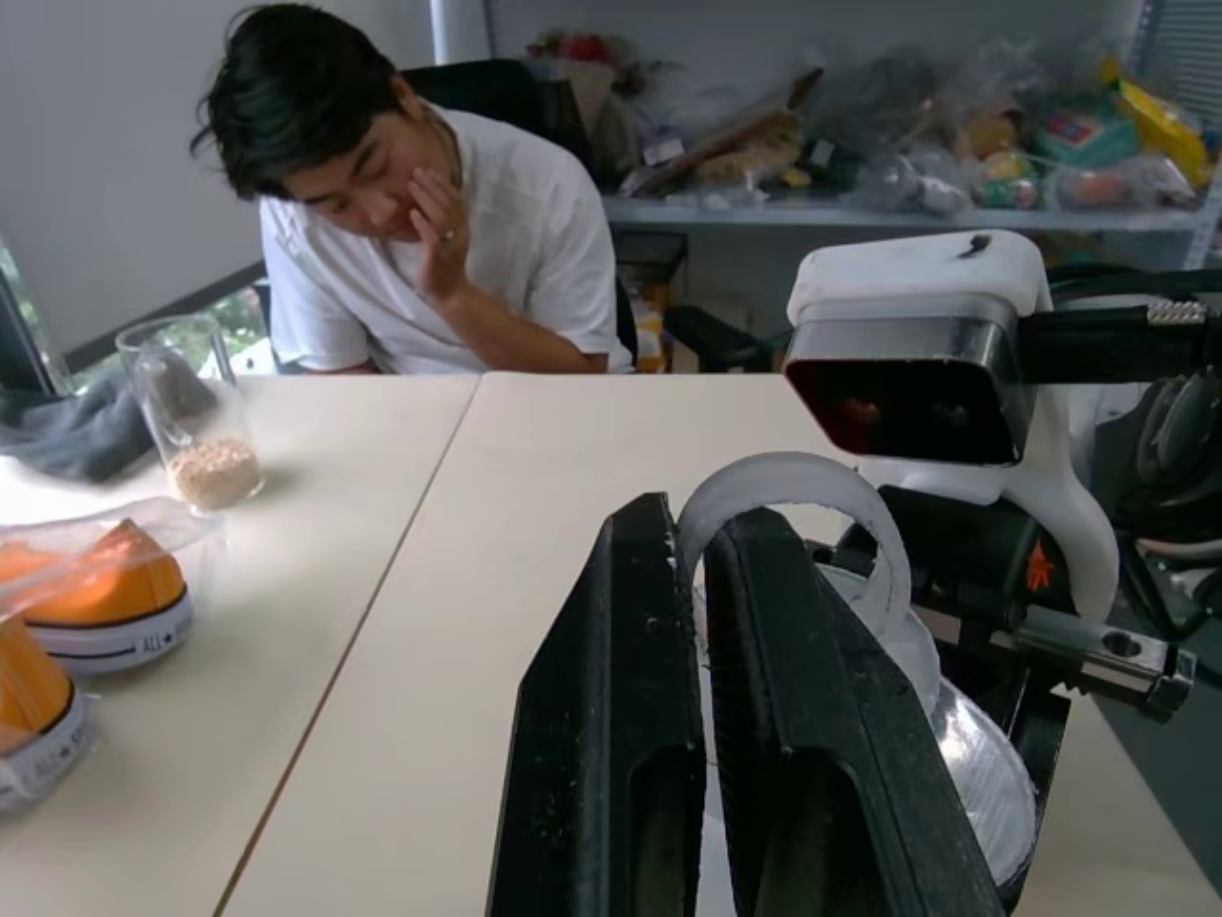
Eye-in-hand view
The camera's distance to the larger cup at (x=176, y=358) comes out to 19.0 inches.
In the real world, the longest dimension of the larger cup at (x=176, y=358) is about 5.3 inches.
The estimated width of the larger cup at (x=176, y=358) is 2.3 inches.
